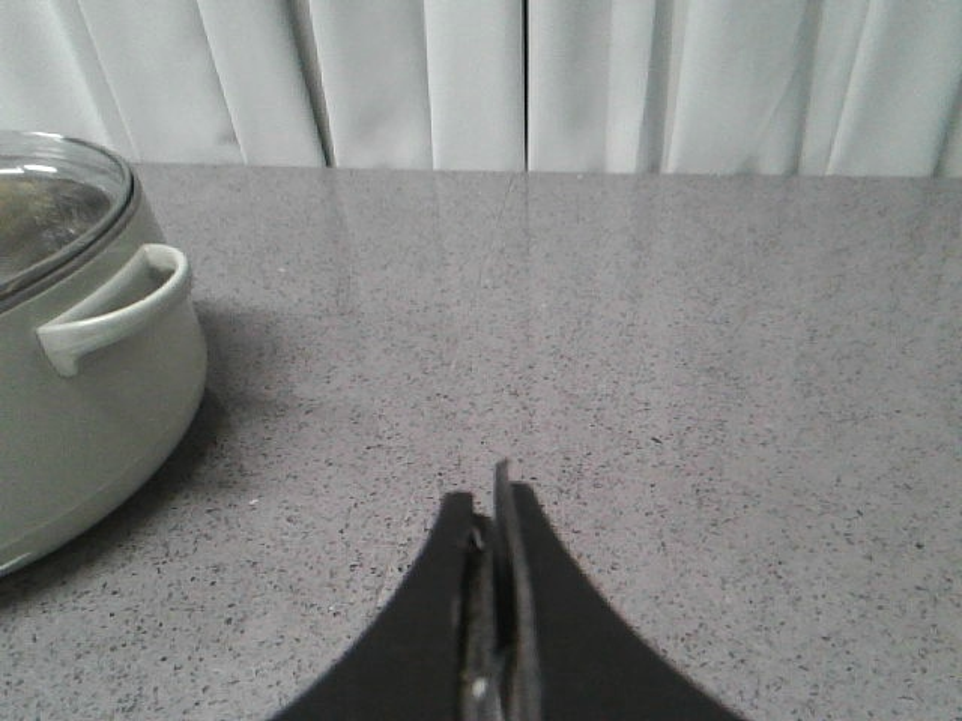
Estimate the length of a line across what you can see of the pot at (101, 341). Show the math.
Actual span ≈ 19.3 cm
Edge pixels: (102, 149), (102, 515)
Apparent span = 515 - 149 = 366 px
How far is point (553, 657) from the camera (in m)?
0.070
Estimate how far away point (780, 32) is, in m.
0.592
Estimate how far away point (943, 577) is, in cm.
32.1
